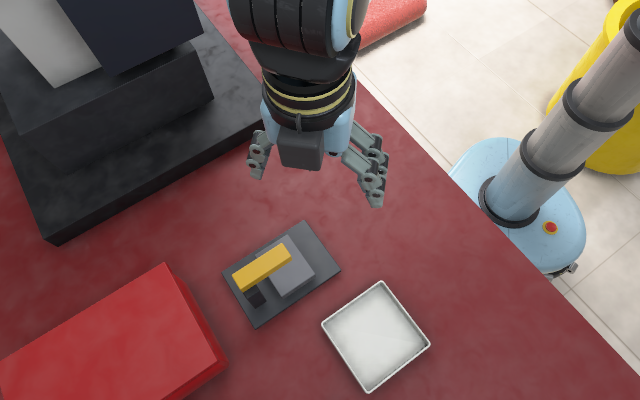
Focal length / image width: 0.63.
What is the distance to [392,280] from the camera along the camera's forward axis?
2.377 ft

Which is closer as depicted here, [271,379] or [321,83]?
[321,83]

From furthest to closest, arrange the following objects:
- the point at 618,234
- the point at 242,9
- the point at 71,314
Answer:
the point at 618,234
the point at 71,314
the point at 242,9

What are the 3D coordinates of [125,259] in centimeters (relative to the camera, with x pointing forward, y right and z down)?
(75.3, -35.8, 11.0)

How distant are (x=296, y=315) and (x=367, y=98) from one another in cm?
48.9

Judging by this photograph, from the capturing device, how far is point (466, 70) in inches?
76.31

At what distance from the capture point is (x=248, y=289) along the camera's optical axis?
633 millimetres

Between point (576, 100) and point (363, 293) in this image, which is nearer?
point (363, 293)

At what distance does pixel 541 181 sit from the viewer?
1.08 metres

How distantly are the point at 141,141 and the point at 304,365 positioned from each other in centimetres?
52.7

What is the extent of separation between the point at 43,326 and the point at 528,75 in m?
2.06

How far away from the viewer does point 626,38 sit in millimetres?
732

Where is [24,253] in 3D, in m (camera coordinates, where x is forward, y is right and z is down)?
(0.762, -0.551, 0.100)

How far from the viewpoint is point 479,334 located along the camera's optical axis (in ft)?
2.24

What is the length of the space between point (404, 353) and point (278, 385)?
210 millimetres

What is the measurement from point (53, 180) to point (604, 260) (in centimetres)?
175.9

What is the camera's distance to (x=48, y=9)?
0.60m

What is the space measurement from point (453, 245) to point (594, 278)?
1.09 meters

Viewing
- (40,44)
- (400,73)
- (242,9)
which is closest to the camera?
(242,9)

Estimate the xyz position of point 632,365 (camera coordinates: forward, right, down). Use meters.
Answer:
(1.369, 1.047, 0.555)

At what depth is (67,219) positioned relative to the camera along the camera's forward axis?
2.431ft

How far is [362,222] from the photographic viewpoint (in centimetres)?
77.4

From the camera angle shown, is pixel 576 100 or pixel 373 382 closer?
pixel 373 382
